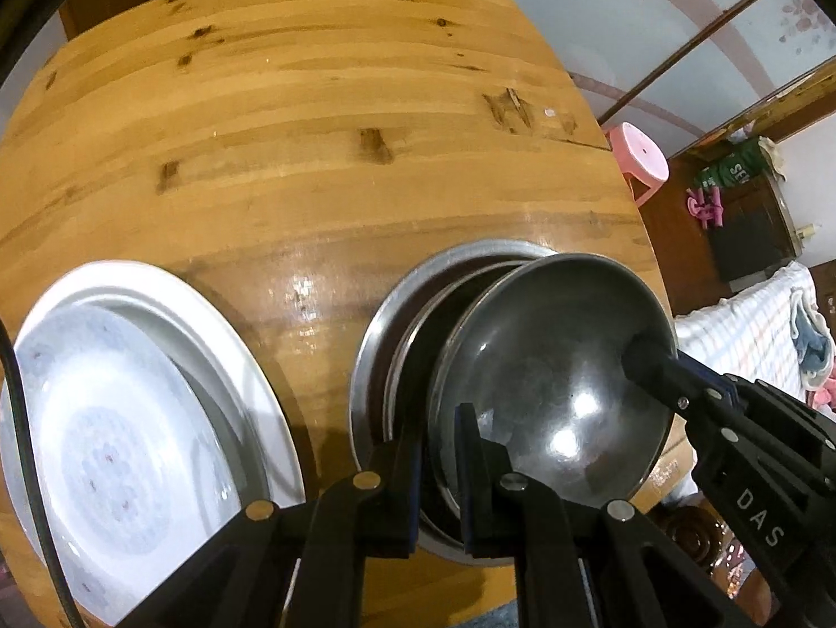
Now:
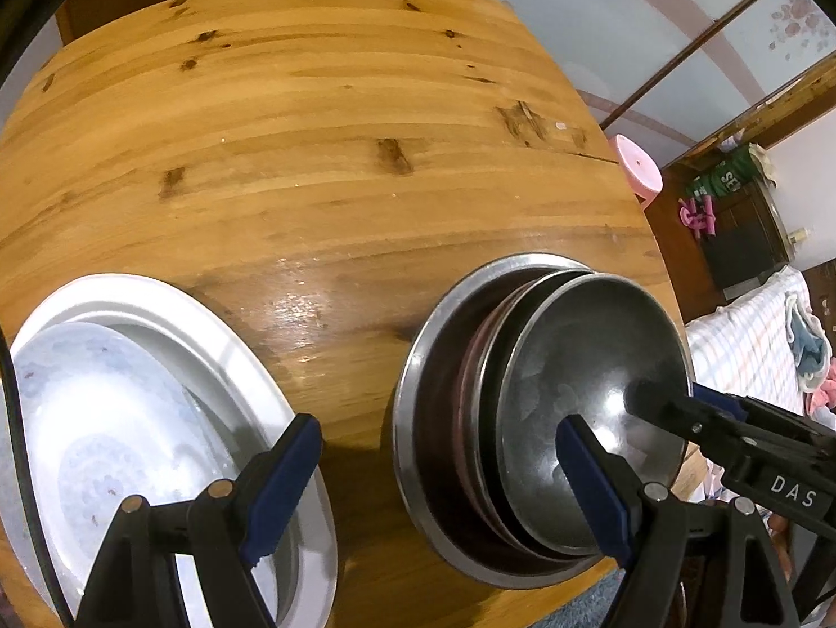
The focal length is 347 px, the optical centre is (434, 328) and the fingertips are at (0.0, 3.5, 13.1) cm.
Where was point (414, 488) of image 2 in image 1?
[368, 457]
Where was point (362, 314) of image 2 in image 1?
[338, 295]
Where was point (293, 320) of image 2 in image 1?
[274, 301]
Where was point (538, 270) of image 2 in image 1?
[512, 253]
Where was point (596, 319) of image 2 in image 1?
[571, 299]
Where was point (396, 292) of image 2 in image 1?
[371, 275]
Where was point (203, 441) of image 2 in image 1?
[189, 412]
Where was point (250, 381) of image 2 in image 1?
[232, 358]
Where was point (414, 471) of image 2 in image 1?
[367, 441]
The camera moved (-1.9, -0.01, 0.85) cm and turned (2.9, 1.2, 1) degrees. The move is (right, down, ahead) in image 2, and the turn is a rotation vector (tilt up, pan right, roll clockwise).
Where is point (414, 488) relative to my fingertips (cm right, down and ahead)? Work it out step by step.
In image 1: (368, 457)
Lens distortion: small
With the camera's turn undone = (368, 457) rotated by (-2.9, -1.2, -1) degrees = (361, 479)
Shift in x = 361 - 414 = -53 px
Pixels from centre = 361 - 434 = -73 px
Depth = (focal length * move right - pixels from centre * move ahead) / shift = (347 * (-1.9) - (-73) * 0.85) / (-53) = (-659.3 - (-62.05)) / (-53) = -597.25 / (-53) = 11.3 cm
Right of the camera ≈ -0.7 cm
Down from the camera ≈ 5.6 cm
Offset = (right, down, depth) - fingertips = (-0.7, 5.6, 11.3) - (0.0, 3.5, 13.1) = (-0.7, 2.1, -1.8) cm
Would the fingertips close on that exact spot? maybe
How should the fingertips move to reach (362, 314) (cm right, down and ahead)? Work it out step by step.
In image 1: (338, 295)
Lens distortion: small
With the camera's turn undone = (338, 295) rotated by (-2.9, -1.2, -1) degrees = (330, 314)
Shift in x = 330 - 362 = -32 px
Pixels from centre = 330 - 434 = -104 px
Depth = (focal length * move right - pixels from centre * move ahead) / shift = (347 * (-1.9) - (-104) * 0.85) / (-32) = (-659.3 - (-88.4)) / (-32) = -570.9 / (-32) = 17.8 cm
Right of the camera = (x - centre x) * depth / focal length = (362 - 434) * 17.8 / 347 = -3.7 cm
Down from the camera = (y - centre y) * depth / focal length = (314 - 328) * 17.8 / 347 = -0.7 cm
Offset = (right, down, depth) - fingertips = (-3.7, -0.7, 17.8) - (0.0, 3.5, 13.1) = (-3.7, -4.2, 4.7) cm
Would the fingertips close on that exact spot? no
